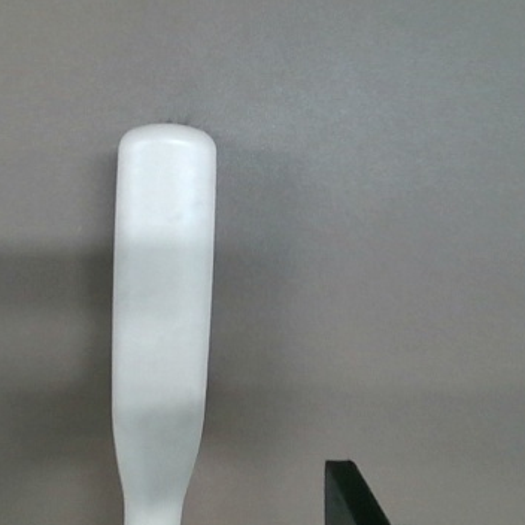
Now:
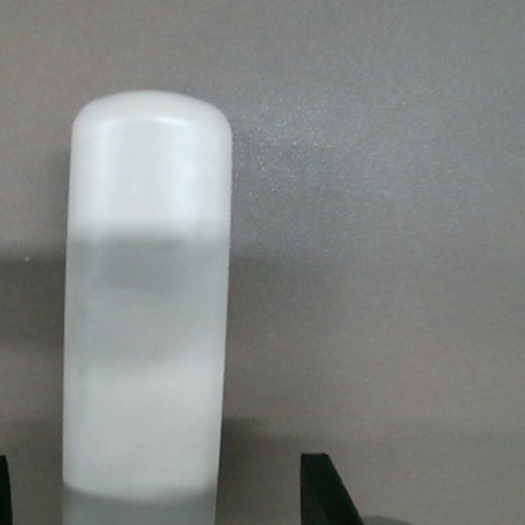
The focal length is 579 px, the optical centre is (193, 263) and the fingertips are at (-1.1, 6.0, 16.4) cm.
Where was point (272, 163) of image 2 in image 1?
[248, 162]
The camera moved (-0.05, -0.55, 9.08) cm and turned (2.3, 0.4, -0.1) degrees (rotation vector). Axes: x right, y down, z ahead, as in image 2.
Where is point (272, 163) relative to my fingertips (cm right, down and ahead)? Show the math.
In image 1: (248, 162)
Lens distortion: small
Without the rotation = (248, 162) rotated by (-2.3, -0.4, 0.1) degrees = (244, 186)
Disparity in x = 244 - 272 = -28 px
Pixels from centre = 244 - 193 = 51 px
Depth = (focal length × move right - pixels from centre × move ahead) / disparity = (579 × (-0.05) - 51 × 9.08) / (-28) = (-28.95 - 463.08) / (-28) = -492.03 / (-28) = 17.6 cm
Right of the camera = (x - centre x) × depth / focal length = (272 - 193) × 17.6 / 579 = 2.4 cm
Down from the camera = (y - centre y) × depth / focal length = (163 - 263) × 17.6 / 579 = -3.0 cm
From the fingertips = (right, down, depth) - fingertips = (2.4, -3.0, 17.6) - (-1.1, 6.0, 16.4) = (3.5, -9.0, 1.2) cm
If I closed now, would that point be between the fingertips? no
